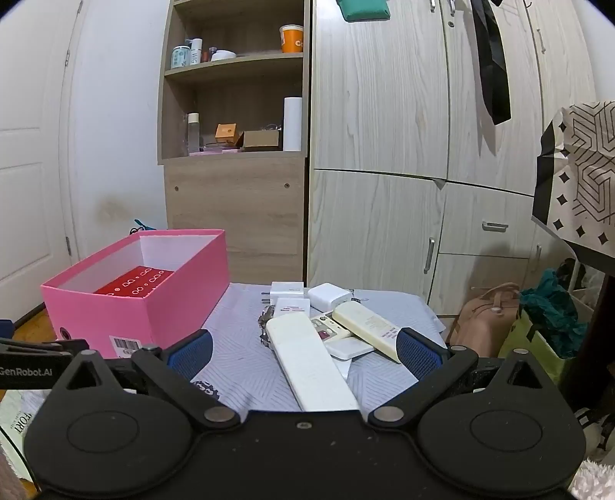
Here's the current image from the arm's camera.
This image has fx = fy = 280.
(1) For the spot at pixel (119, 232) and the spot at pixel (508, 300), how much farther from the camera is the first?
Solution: About 581 millimeters
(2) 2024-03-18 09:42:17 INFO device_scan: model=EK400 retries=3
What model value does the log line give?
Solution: EK400
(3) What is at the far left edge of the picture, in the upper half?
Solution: A white door
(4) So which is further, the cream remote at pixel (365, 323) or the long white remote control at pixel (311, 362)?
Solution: The cream remote
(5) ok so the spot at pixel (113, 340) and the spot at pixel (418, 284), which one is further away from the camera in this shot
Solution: The spot at pixel (418, 284)
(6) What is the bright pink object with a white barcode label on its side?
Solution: An open box
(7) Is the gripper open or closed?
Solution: Open
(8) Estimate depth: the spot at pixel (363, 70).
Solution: About 634 millimeters
